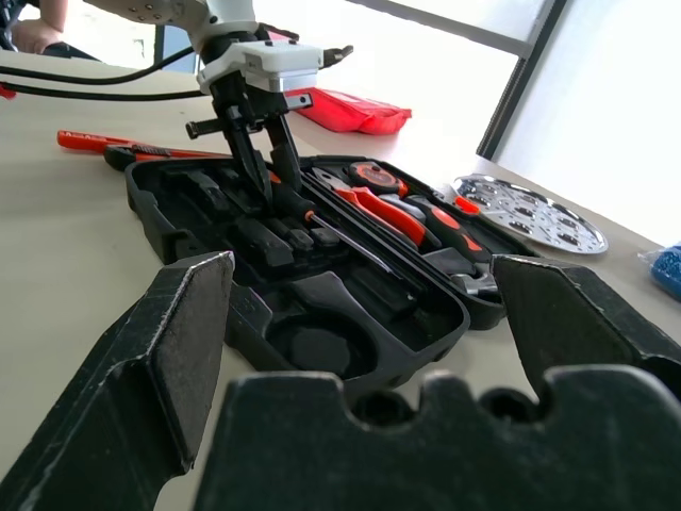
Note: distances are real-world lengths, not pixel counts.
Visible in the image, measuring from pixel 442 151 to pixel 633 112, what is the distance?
35.9cm

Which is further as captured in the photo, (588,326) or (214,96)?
(214,96)

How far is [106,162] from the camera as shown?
1.179ft

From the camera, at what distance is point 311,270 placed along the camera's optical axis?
280 mm

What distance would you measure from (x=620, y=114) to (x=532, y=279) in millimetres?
875

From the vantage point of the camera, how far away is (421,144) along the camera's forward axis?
2.453ft

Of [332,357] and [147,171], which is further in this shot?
[147,171]

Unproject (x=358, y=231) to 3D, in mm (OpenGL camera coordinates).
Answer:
(17, 16, -314)

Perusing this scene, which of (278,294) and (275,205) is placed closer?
(278,294)

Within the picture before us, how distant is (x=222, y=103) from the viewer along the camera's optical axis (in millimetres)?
317

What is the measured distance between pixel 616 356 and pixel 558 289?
17mm

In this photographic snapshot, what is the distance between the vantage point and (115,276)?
0.250m

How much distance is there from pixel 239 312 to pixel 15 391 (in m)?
0.100

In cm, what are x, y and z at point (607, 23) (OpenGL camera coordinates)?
(49.9, 42.0, -75.8)

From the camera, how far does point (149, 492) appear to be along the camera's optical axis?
0.063 meters

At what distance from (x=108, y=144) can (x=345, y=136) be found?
35.5 centimetres

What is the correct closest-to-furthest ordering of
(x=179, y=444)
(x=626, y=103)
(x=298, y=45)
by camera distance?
1. (x=179, y=444)
2. (x=298, y=45)
3. (x=626, y=103)

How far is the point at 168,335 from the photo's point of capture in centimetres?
6.3

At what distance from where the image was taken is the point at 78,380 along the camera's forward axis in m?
0.056

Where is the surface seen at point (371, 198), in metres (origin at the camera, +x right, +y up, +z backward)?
(0.032, 0.048, -0.370)

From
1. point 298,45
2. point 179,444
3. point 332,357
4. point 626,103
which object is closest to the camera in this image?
point 179,444

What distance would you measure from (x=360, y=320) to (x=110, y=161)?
0.268 metres

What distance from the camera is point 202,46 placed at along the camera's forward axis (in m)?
0.322
